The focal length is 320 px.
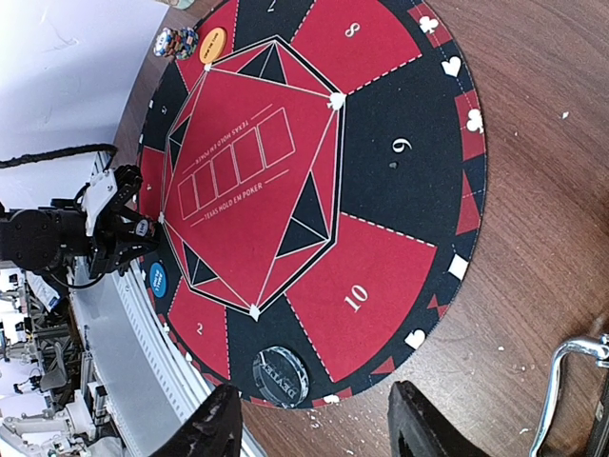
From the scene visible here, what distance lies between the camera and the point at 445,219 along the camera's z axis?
19.4 centimetres

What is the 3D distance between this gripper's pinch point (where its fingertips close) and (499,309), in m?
0.143

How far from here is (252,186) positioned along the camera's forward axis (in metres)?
0.298

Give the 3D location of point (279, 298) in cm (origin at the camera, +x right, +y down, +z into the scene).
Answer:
(-2.6, 6.4, 27.9)

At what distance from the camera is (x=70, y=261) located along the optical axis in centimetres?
77.3

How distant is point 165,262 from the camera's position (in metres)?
0.402

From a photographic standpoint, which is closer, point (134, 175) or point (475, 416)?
point (475, 416)

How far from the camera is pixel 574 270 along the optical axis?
0.146 m

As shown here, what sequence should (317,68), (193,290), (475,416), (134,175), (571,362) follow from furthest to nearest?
(193,290)
(134,175)
(317,68)
(475,416)
(571,362)

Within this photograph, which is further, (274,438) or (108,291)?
(108,291)

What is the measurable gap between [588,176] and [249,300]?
0.959 feet

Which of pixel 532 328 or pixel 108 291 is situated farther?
pixel 108 291

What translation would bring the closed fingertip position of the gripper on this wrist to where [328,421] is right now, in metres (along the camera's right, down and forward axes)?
(0.016, 0.118, 0.158)

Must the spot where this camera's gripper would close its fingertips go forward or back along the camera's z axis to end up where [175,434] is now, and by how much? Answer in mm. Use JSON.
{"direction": "back", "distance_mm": 31}

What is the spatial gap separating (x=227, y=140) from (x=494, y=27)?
26.5 cm

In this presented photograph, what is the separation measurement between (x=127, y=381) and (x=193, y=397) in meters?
0.271

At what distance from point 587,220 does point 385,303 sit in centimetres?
14.6

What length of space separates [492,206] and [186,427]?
19.2 centimetres

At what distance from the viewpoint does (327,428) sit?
0.251 m

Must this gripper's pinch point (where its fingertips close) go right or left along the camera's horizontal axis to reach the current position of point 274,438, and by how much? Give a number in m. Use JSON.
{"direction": "left", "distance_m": 0.038}

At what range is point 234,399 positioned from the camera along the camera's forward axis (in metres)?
0.089

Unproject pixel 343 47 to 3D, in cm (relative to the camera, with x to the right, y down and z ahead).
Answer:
(2.9, -14.6, 23.7)

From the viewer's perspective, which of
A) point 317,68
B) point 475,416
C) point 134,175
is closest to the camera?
point 475,416

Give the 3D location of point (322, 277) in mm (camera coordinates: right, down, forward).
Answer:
(10, 41, 252)

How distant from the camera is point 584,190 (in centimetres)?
14.2

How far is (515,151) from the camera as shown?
16.8 centimetres

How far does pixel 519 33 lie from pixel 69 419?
4.374 feet
